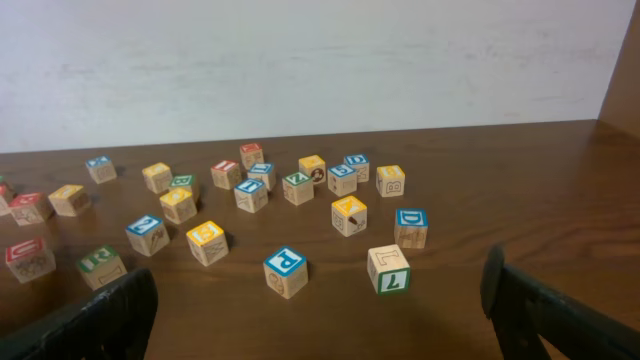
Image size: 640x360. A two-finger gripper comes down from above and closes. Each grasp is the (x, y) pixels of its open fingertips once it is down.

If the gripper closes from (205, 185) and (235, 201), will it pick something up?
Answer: No

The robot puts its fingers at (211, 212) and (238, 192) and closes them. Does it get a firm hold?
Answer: No

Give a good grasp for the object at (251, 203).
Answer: [[243, 213], [268, 191]]

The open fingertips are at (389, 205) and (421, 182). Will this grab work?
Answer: No

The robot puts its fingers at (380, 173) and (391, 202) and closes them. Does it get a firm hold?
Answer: Yes

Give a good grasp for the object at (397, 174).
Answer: [[370, 189], [407, 184]]

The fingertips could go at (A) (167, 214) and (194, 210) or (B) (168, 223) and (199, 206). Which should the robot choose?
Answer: B

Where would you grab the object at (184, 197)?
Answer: [[153, 215], [207, 209]]

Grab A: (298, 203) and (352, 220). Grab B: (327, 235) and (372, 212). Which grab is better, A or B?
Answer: B

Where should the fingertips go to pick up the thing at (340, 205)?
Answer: [[320, 225], [376, 218]]

